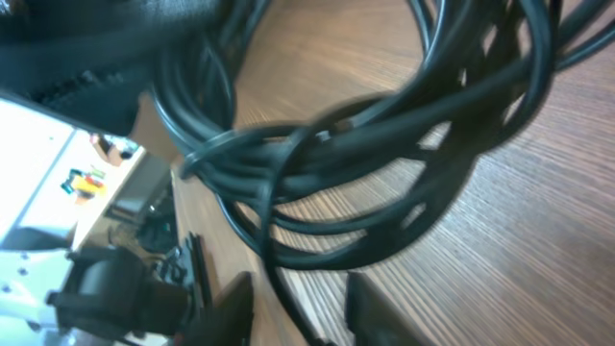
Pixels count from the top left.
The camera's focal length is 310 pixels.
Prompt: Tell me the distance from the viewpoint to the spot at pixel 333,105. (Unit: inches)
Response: 16.8 inches

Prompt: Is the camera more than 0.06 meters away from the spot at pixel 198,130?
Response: Yes

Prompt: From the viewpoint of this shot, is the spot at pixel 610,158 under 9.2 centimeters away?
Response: No

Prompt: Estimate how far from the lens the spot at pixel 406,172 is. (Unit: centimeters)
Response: 29.1 centimeters

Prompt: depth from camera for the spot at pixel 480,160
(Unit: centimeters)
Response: 24.6 centimeters

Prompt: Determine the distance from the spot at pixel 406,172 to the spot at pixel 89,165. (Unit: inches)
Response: 91.3 inches

